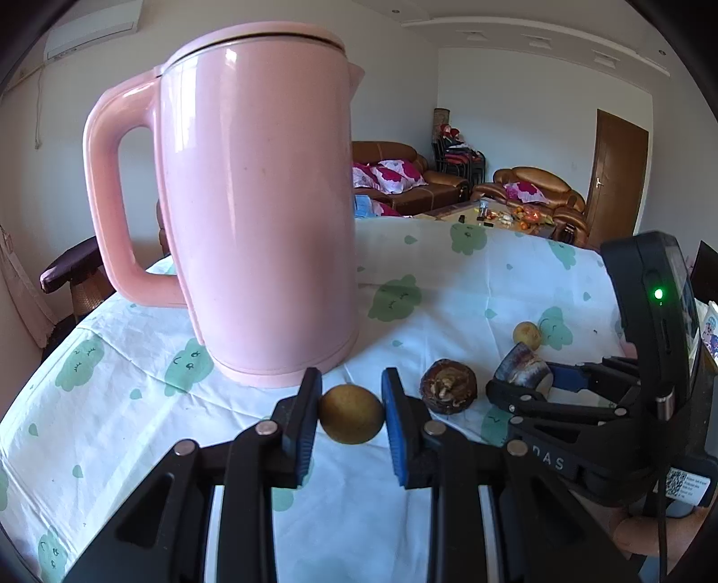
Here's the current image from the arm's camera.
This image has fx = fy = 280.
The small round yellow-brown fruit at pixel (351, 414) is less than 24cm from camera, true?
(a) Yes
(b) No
a
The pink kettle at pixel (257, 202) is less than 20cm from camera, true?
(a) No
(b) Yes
b
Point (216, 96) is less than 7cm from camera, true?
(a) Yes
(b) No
b
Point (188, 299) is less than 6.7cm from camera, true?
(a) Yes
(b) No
b
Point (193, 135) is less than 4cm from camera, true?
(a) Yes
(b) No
b
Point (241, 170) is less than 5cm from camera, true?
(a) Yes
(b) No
b
